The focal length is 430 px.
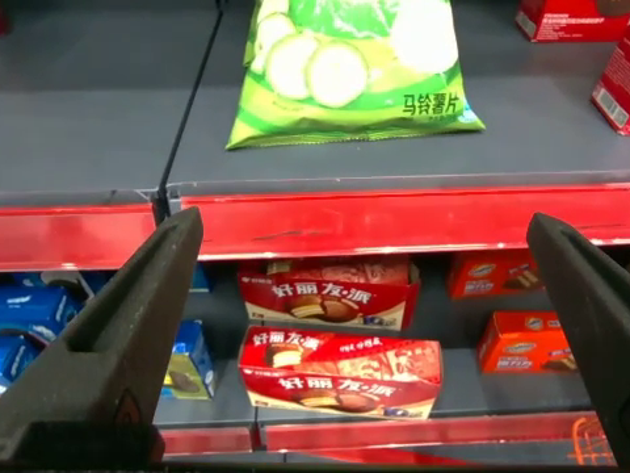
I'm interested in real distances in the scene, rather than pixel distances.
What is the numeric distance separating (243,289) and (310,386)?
0.597ft

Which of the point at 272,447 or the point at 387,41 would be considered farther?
the point at 272,447

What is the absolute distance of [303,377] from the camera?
1.712 feet

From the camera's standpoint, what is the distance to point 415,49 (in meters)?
0.263

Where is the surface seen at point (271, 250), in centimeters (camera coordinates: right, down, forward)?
(-2.8, 0.9, 27.9)

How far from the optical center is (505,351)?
1.874 ft

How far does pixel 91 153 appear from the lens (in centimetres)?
30.3

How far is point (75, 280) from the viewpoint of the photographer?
649mm

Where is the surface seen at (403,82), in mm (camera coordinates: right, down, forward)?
(56, -97, 267)

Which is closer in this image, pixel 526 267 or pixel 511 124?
pixel 511 124

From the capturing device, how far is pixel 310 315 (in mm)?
659

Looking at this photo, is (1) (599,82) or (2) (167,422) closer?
(1) (599,82)

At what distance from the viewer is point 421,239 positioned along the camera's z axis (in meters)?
0.275

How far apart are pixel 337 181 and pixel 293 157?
3.8 cm

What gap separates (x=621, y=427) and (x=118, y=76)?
1.341 feet

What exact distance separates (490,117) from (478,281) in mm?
412

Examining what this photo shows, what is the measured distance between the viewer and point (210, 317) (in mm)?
687

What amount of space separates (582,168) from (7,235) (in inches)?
14.48

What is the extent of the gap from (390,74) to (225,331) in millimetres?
512

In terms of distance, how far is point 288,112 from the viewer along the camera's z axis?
0.275 m

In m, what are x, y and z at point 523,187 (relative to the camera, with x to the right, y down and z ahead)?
(0.131, -0.031, 0.264)
